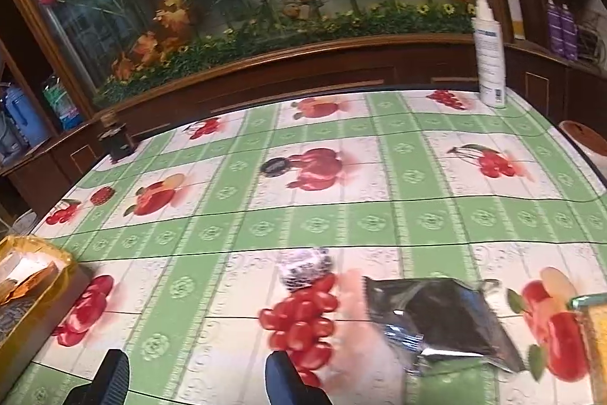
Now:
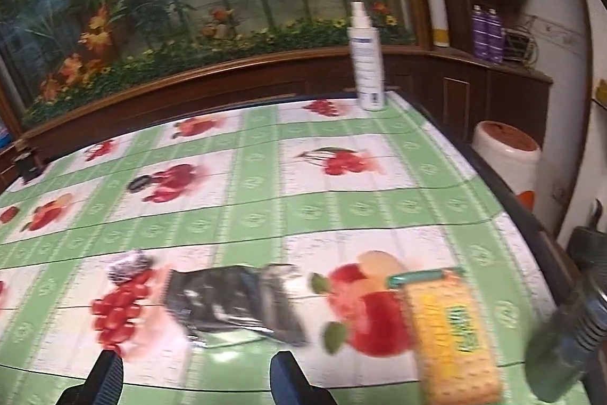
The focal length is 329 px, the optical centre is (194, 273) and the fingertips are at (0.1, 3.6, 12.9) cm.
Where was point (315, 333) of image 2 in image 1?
[524, 358]
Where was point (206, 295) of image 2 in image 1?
[425, 313]
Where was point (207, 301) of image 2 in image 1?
[433, 321]
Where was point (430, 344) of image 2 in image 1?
out of view
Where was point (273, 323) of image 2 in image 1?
[497, 348]
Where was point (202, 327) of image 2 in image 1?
[435, 355]
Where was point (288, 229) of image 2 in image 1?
[470, 236]
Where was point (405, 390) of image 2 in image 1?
out of view
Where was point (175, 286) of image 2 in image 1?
[375, 298]
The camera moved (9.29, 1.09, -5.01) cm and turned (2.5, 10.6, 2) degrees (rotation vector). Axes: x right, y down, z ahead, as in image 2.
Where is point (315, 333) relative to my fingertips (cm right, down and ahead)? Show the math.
In image 1: (524, 358)
Lens distortion: too large to triangulate
Estimated depth ≈ 19.3 cm
Right of the camera ≈ 7.5 cm
Down from the camera ≈ 3.8 cm
From the fingertips = (right, down, depth) - fingertips = (7.5, 3.8, 19.3) - (0.1, 3.6, 12.9) = (7.4, 0.2, 6.4) cm
Between the fingers? no
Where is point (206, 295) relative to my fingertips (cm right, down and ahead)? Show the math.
In image 1: (425, 313)
Lens distortion: too large to triangulate
Estimated depth ≈ 21.5 cm
Right of the camera = (x - centre x) * depth / focal length = (206 - 194) * 21.5 / 329 = 0.8 cm
Down from the camera = (y - centre y) * depth / focal length = (295 - 273) * 21.5 / 329 = 1.4 cm
From the fingertips = (right, down, depth) - fingertips = (0.8, 1.4, 21.5) - (0.1, 3.6, 12.9) = (0.7, -2.2, 8.6) cm
Between the fingers? no
